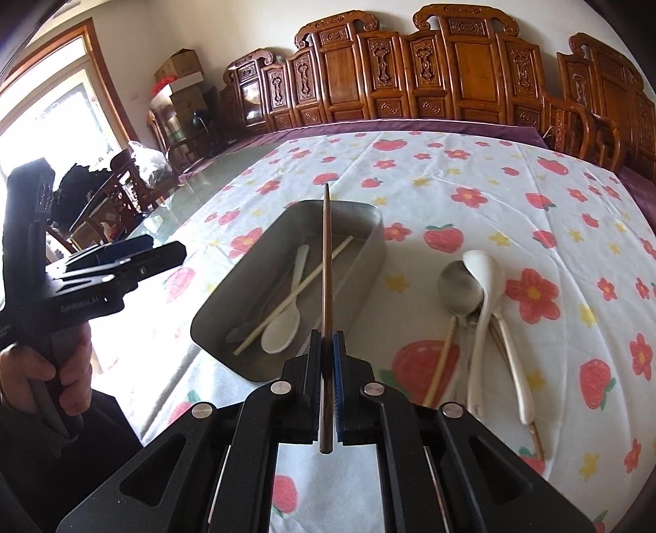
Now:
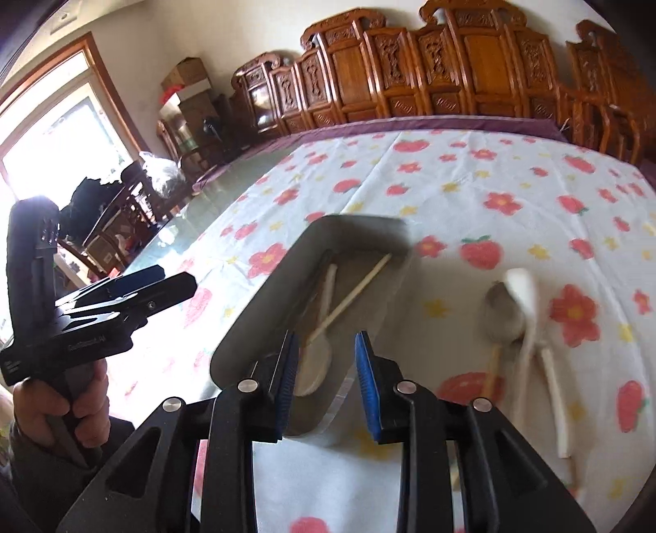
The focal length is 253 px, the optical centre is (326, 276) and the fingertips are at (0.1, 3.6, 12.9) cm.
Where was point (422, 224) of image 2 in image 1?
[391, 212]
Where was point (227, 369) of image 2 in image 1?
[207, 329]
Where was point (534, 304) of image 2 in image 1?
[490, 283]
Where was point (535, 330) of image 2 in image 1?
[490, 305]
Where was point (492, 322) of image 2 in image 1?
[450, 297]
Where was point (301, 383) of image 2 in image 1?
[271, 342]
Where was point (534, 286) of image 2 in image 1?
[490, 265]
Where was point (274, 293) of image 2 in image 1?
[251, 266]
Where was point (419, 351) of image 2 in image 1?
[380, 320]
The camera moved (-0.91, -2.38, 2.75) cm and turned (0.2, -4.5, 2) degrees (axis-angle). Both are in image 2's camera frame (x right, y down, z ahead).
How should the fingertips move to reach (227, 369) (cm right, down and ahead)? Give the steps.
Match in image 1: (207, 329)
Lens distortion: too large to triangulate
Estimated depth ≈ 20.3 cm
Right of the camera ≈ -8.8 cm
Down from the camera ≈ 8.3 cm
Offset = (right, down, depth) - fingertips = (-8.8, 8.3, 20.3) - (0.1, 3.6, 12.9) = (-8.9, 4.7, 7.4) cm
Would closing now pinch that exact spot? no
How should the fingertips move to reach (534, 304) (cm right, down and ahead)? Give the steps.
Match in image 1: (490, 283)
Lens distortion: too large to triangulate
Estimated depth ≈ 14.8 cm
Right of the camera ≈ 16.3 cm
Down from the camera ≈ 2.2 cm
Offset = (right, down, depth) - fingertips = (16.3, 2.2, 14.8) - (0.1, 3.6, 12.9) = (16.2, -1.4, 1.9) cm
Would closing now pinch that exact spot? no
